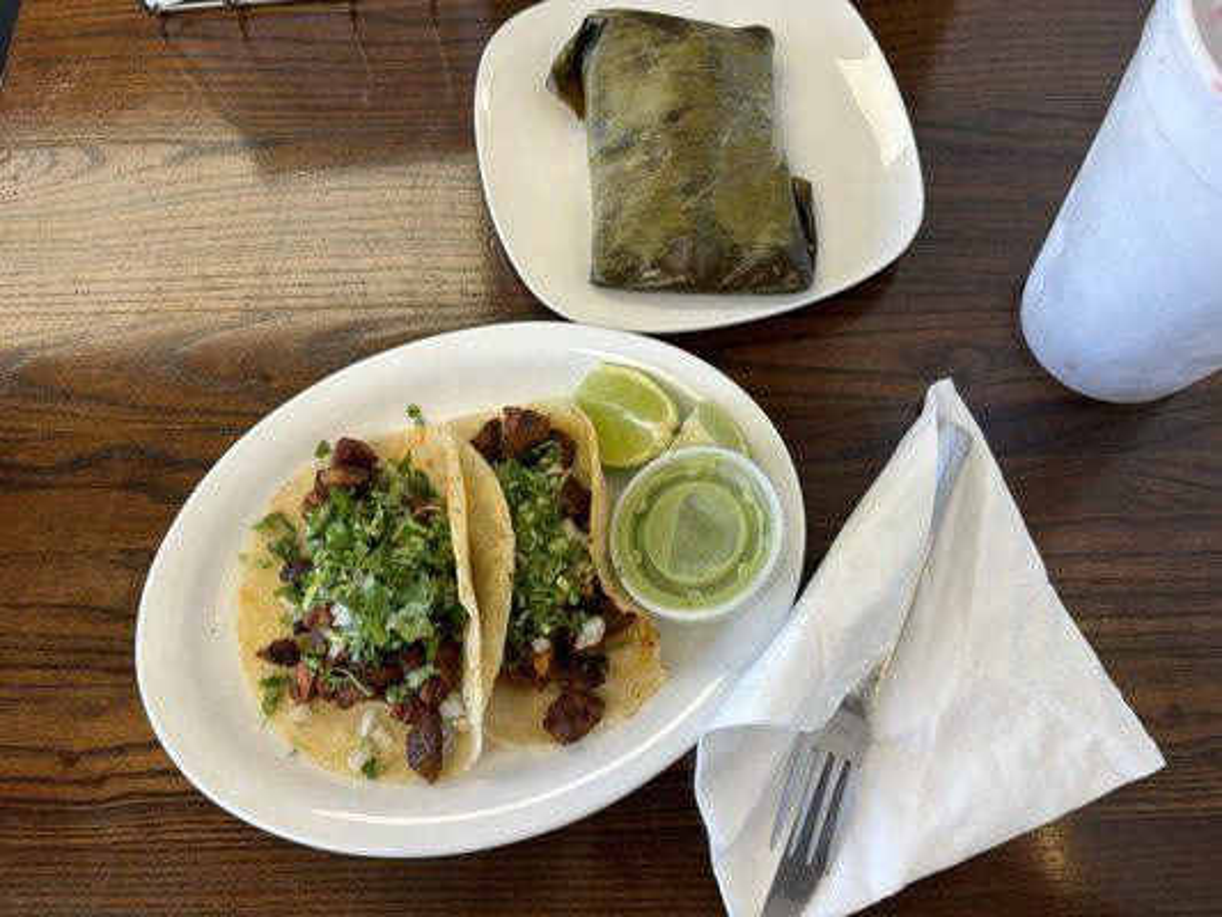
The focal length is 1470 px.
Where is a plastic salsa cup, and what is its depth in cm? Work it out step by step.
Pixel: (698, 535)
Edge pixels: (643, 606), (750, 461)
Size in the image = √((750 − 643)² + (606 − 461)²) = 180 px
Physical size ≈ 6.7 cm
Depth = focal length × physical size ÷ size in the image = 1470 × 6.7 ÷ 180 = 54.7 cm
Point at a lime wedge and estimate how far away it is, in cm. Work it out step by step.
Pixel: (627, 413)
Edge pixels: (597, 367), (654, 457)
Size in the image = √((654 − 597)² + (457 − 367)²) = 107 px
Physical size ≈ 4.2 cm
Depth = focal length × physical size ÷ size in the image = 1470 × 4.2 ÷ 107 = 57.7 cm
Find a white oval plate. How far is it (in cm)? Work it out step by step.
Pixel: (503, 778)
Edge pixels: (154, 727), (787, 452)
Size in the image = √((787 − 154)² + (727 − 452)²) = 690 px
Physical size ≈ 26.0 cm
Depth = focal length × physical size ÷ size in the image = 1470 × 26.0 ÷ 690 = 55.4 cm
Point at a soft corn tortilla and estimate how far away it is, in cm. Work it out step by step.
Pixel: (624, 647)
Edge pixels: (565, 400), (597, 730)
Size in the image = √((597 − 565)² + (730 − 400)²) = 332 px
Physical size ≈ 12.3 cm
Depth = focal length × physical size ÷ size in the image = 1470 × 12.3 ÷ 332 = 54.5 cm
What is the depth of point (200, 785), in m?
0.530
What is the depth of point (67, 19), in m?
0.688
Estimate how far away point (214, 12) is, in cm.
69.0
